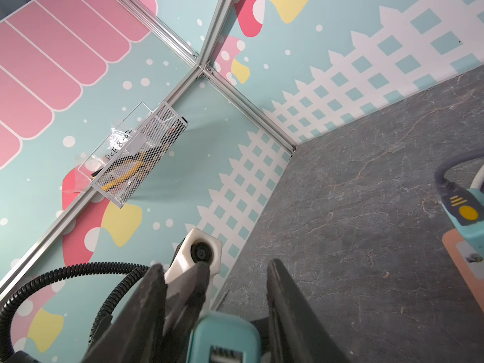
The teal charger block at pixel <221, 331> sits 16 millimetres from the gripper's fingertips.
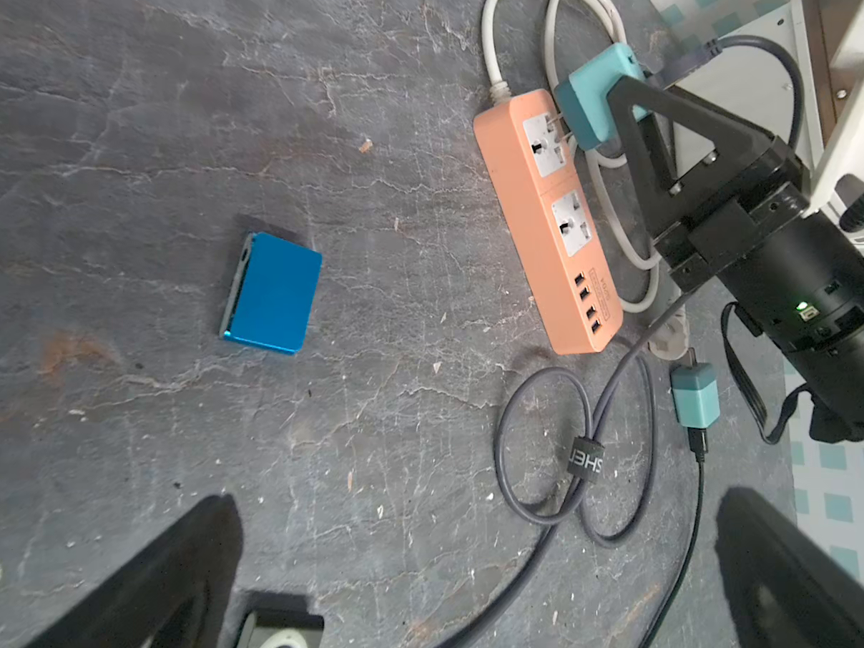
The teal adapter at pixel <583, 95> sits 229 millimetres from the gripper's fingertips.
